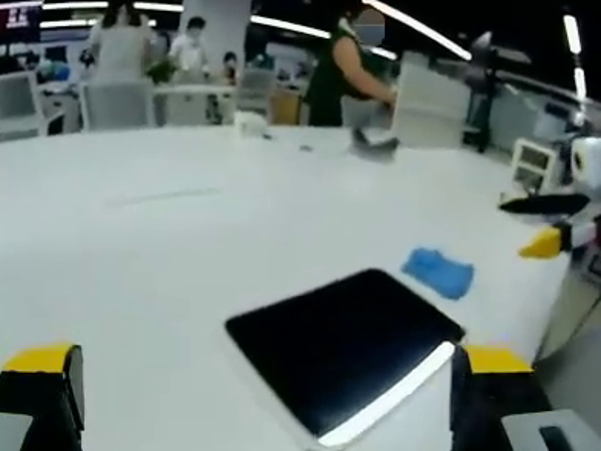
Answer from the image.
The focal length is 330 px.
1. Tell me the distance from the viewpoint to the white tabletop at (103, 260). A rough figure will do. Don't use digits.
fourteen inches
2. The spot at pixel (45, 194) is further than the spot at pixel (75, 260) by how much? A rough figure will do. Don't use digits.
five inches
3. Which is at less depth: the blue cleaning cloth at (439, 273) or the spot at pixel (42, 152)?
the blue cleaning cloth at (439, 273)
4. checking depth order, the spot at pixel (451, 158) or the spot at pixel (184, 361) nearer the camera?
the spot at pixel (184, 361)
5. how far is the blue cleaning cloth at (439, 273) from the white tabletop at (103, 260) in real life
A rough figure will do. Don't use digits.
eighteen inches
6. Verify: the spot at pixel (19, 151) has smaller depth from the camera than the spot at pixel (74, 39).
yep
